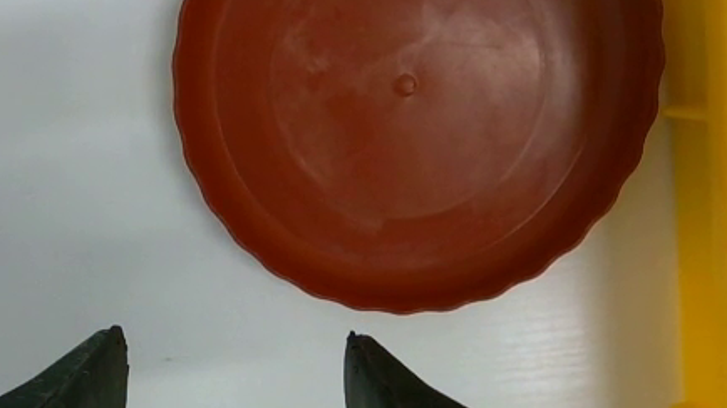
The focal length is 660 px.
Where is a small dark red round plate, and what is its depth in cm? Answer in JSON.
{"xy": [421, 52], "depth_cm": 24.7}
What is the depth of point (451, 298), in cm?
26.0
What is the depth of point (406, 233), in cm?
26.4
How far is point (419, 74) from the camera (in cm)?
24.9
